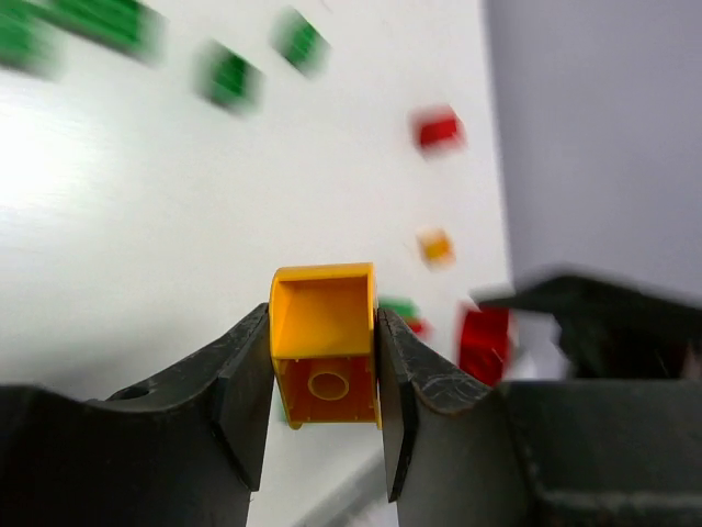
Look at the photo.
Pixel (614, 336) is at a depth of 10.6 in.
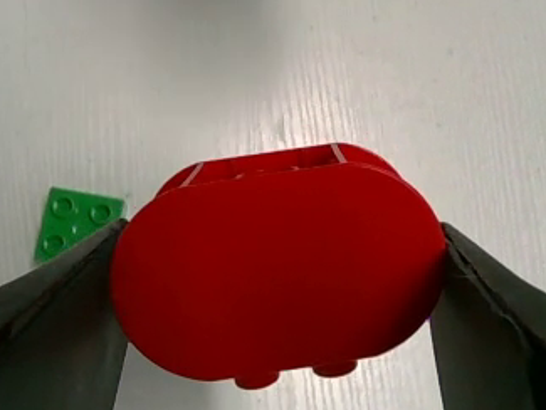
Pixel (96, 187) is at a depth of 12.1 in.
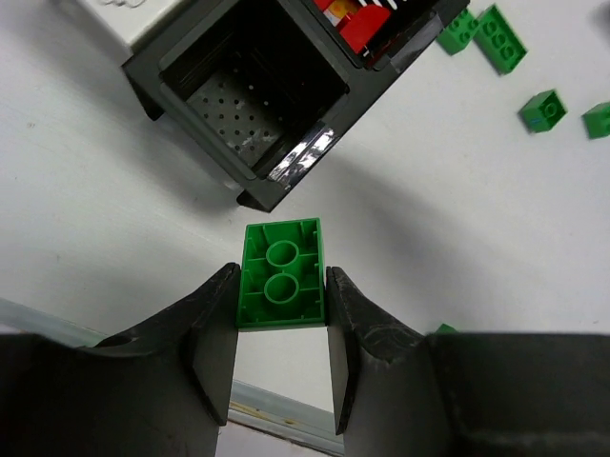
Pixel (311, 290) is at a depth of 5.3 in.
